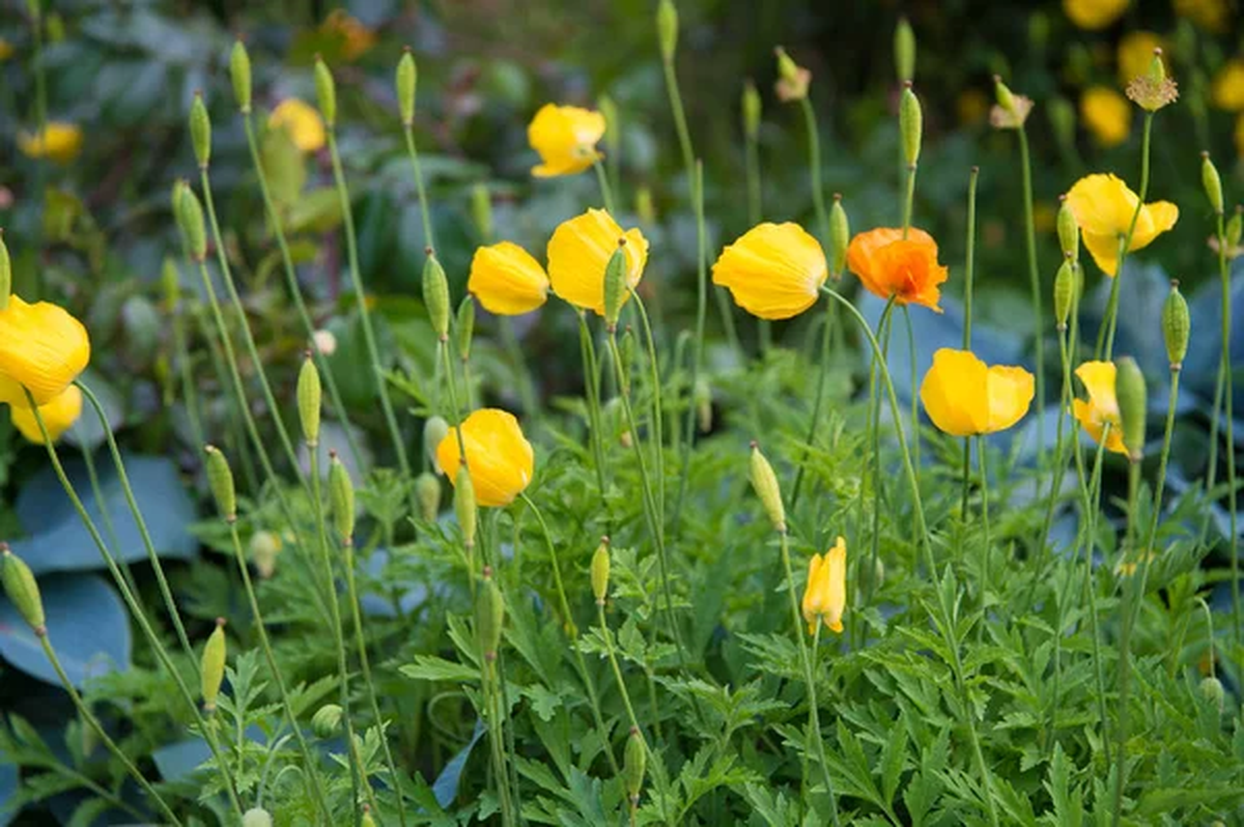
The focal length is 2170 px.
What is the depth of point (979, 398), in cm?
79.0
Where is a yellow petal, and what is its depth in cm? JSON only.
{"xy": [772, 270], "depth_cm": 81.6}
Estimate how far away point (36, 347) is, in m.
0.775
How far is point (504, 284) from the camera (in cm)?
85.5
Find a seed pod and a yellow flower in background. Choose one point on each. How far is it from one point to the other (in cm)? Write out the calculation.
Seed pod: pixel (1131, 405), depth: about 69.0 cm
Yellow flower in background: pixel (973, 394), depth: about 79.0 cm
Offset across the image: about 3.4 cm
Depth offset = 79.0 - 69.0 = 10.0 cm
Straight-line distance = sqrt(offset across the image^2 + depth offset^2) = sqrt(3.4^2 + 10.0^2) = 10.6 cm
